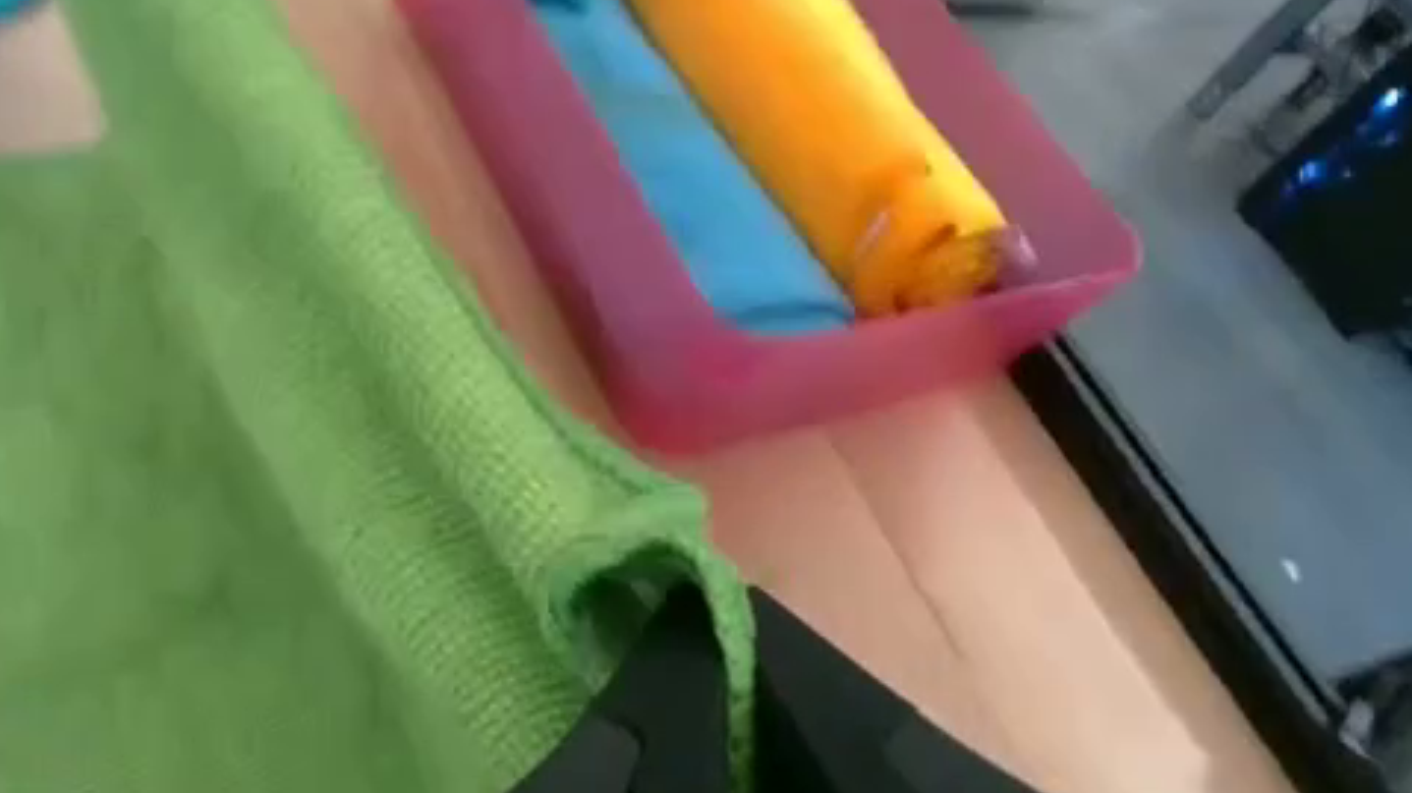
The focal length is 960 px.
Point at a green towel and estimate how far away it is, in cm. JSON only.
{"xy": [163, 543], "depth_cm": 22.4}
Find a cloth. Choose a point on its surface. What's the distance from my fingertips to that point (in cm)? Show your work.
Where the fingertips would meet: at (713, 645), depth ≈ 10.9 cm
Cloth: at (747, 13), depth ≈ 31.8 cm
Ahead = object depth - fingertip depth = 31.8 - 10.9 = 20.9 cm
Right of the fingertips ≈ 3.2 cm
Down from the fingertips ≈ -17.5 cm
Distance = √(ahead² + right² + down²) = √(20.9² + 3.2² + (-17.5)²) = 27.4 cm
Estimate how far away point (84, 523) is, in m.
0.22
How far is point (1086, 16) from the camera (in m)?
2.75
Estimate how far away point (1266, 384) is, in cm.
204.9
